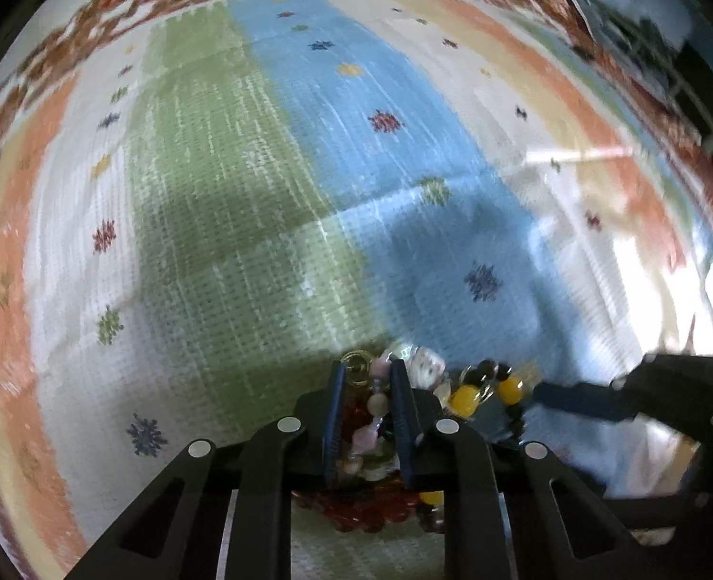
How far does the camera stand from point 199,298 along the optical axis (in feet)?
0.404

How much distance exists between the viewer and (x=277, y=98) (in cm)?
16.2

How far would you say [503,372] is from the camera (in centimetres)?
12.7

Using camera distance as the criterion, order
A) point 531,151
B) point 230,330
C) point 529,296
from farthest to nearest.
point 531,151
point 529,296
point 230,330

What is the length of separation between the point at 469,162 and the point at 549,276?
0.088 m

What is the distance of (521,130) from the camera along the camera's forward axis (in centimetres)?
19.0

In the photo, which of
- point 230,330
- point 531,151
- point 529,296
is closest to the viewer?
point 230,330

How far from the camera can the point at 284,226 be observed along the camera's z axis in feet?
0.453

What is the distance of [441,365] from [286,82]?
0.683 feet

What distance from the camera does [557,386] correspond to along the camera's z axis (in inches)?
4.76

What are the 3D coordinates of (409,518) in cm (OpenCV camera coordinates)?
(2.5, 11.0, 10.9)

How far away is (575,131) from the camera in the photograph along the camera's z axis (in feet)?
0.709

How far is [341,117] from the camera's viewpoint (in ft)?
0.533

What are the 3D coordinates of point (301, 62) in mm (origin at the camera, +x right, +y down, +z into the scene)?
(-45, -180, 178)

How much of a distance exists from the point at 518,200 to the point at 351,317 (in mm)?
133

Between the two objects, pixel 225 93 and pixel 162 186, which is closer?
pixel 162 186

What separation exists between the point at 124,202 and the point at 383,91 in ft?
0.612

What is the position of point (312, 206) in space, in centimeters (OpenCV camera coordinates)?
(-2.2, -4.2, 14.3)

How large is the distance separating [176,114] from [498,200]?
225mm

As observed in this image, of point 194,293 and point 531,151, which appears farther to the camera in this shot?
point 531,151

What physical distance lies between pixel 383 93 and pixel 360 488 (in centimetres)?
23.8

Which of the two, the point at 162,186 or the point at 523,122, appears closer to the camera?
the point at 162,186

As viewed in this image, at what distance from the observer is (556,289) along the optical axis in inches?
5.90
